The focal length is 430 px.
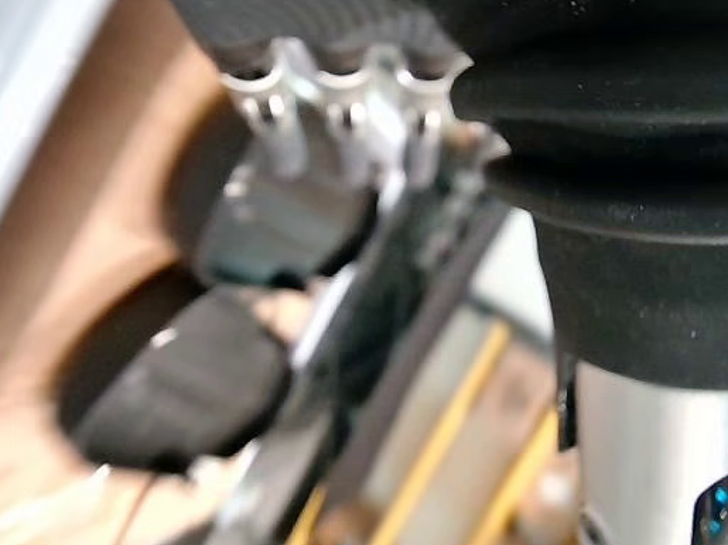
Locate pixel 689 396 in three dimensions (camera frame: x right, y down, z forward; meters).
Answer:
(0.049, 0.019, 0.065)

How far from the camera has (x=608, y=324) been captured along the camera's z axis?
0.222 feet

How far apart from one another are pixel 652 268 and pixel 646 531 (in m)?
0.05

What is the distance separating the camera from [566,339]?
0.08 m

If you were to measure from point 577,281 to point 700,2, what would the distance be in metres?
0.04

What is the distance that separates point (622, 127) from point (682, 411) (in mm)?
45

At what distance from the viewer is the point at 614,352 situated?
68mm

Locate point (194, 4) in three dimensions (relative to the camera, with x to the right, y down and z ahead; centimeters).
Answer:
(-3.5, -5.5, 8.6)

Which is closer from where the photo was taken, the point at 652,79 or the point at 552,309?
the point at 652,79

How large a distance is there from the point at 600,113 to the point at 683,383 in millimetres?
43

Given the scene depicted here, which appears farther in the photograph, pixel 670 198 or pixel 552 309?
pixel 552 309

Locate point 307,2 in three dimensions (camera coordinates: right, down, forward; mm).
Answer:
(-11, -53, 84)

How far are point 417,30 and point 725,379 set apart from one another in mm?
87

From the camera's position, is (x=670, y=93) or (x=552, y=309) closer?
(x=670, y=93)

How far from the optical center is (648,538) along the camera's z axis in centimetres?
7.6

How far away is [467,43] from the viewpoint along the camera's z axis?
67 mm

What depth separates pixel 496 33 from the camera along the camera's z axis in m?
0.06

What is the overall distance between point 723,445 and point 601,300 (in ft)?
0.09

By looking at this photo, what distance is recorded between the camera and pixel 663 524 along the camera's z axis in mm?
74

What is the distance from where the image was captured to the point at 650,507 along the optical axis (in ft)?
0.24

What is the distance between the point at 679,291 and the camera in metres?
0.06
